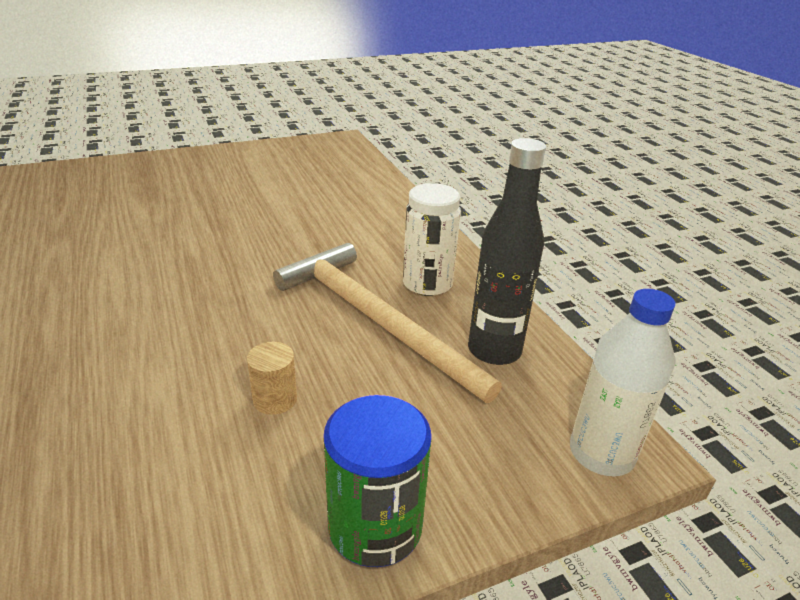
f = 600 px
**Question:** Please tell me the depth of the jar at (431, 238) as seen from the camera.
(a) 69 centimetres (b) 33 centimetres
**Answer:** (a) 69 centimetres

**Question:** Please tell me the depth of the bottle at (509, 261) as seen from the camera.
(a) 109 centimetres (b) 57 centimetres
**Answer:** (b) 57 centimetres

**Question:** Please tell me the depth of the hammer at (387, 317) as seen from the camera.
(a) 66 centimetres (b) 33 centimetres
**Answer:** (a) 66 centimetres

